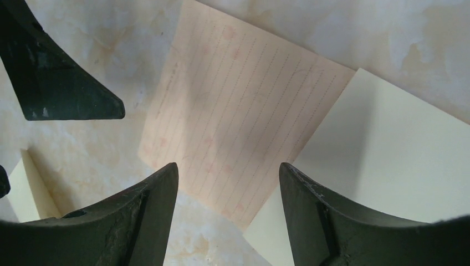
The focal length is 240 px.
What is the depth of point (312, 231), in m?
0.089
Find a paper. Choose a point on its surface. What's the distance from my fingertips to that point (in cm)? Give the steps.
Where the fingertips would meet: pixel (228, 167), depth: about 14.9 cm
Paper: pixel (249, 90), depth: about 17.1 cm
Forward = object depth - fingertip depth = 17.1 - 14.9 = 2.2 cm
Right of the fingertips: about 1.4 cm
Down from the fingertips: about -5.2 cm
Straight-line distance = sqrt(forward^2 + right^2 + down^2) = sqrt(2.2^2 + 1.4^2 + (-5.2)^2) = 5.8 cm
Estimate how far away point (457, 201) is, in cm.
12.9
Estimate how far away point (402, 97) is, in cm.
13.2
